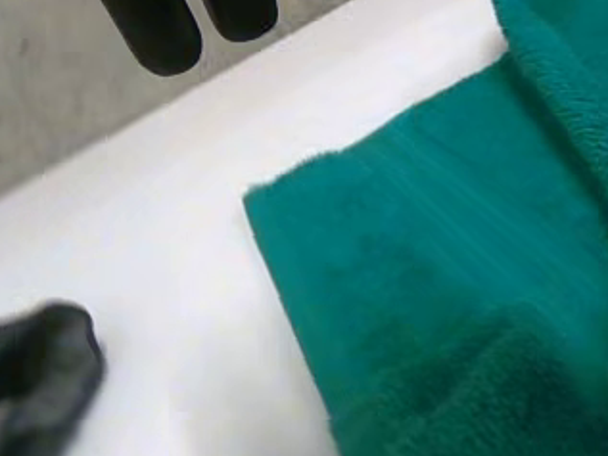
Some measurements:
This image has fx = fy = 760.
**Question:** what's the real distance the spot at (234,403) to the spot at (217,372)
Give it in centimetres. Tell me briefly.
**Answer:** roughly 2.2 centimetres

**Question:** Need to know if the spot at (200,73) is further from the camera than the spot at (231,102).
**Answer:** yes

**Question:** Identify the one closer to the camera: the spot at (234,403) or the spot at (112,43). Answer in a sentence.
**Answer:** The spot at (234,403) is nearer the lens.

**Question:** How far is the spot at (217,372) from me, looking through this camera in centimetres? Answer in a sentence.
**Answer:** The spot at (217,372) sits about 31.5 centimetres away.

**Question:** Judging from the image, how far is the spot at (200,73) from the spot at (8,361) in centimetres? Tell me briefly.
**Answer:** 42.9 centimetres

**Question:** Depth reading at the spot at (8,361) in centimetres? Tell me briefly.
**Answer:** Roughly 32.4 centimetres from the viewpoint.

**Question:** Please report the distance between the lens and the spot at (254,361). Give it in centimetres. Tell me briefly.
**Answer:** About 31.0 centimetres from the camera.

